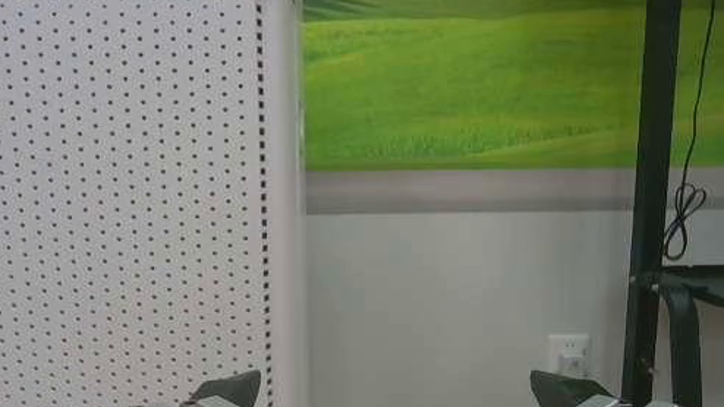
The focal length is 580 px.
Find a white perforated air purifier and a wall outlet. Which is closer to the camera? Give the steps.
White perforated air purifier: at (98, 227), depth ≈ 60.2 cm
Wall outlet: at (567, 350), depth ≈ 117.3 cm
Compare the depths: 60.2 < 117.3
Answer: white perforated air purifier
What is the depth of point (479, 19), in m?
1.082
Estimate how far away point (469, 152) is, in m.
1.120
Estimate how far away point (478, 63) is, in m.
1.095
